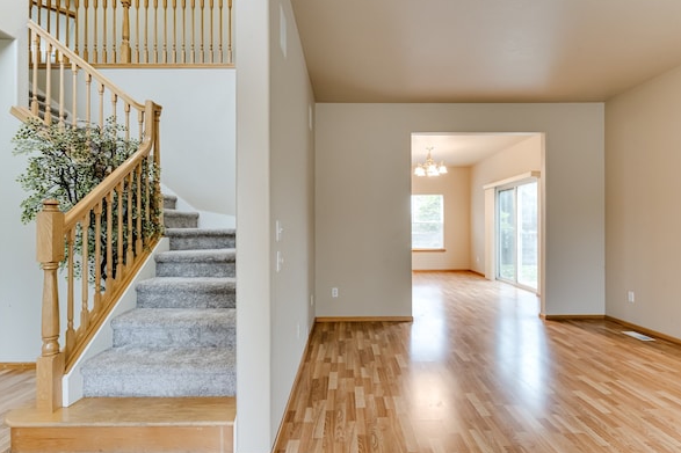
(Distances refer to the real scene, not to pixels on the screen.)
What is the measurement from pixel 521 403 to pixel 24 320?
382 centimetres

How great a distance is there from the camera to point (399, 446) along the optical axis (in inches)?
76.4

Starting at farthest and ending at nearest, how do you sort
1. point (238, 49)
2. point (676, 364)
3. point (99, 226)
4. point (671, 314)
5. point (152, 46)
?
1. point (152, 46)
2. point (671, 314)
3. point (676, 364)
4. point (99, 226)
5. point (238, 49)

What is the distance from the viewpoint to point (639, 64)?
348cm

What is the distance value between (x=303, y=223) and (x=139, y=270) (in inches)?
51.0

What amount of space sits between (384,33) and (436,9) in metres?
0.46

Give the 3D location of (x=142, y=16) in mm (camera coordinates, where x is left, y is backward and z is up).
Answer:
(2726, -5123, 2890)

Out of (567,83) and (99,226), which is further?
(567,83)

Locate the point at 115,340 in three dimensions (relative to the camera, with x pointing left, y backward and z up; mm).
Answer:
(1442, -2426, -728)

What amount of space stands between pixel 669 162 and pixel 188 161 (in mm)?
5182

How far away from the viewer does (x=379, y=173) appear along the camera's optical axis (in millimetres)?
4585

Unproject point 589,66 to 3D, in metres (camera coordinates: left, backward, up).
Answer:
(-2.37, -3.49, 1.52)

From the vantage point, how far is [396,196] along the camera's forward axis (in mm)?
4583

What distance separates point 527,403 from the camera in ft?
7.85

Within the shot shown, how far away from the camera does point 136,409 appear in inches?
78.3

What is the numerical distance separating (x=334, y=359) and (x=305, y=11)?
9.03 feet

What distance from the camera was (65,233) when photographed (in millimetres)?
2048

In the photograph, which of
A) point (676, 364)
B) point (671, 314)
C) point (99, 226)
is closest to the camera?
point (99, 226)

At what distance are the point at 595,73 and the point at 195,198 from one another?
4541 mm

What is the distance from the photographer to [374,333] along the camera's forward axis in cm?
406

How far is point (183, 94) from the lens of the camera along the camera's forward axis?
14.9 feet

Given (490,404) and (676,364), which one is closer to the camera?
(490,404)

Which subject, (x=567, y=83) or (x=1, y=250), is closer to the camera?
(x=1, y=250)
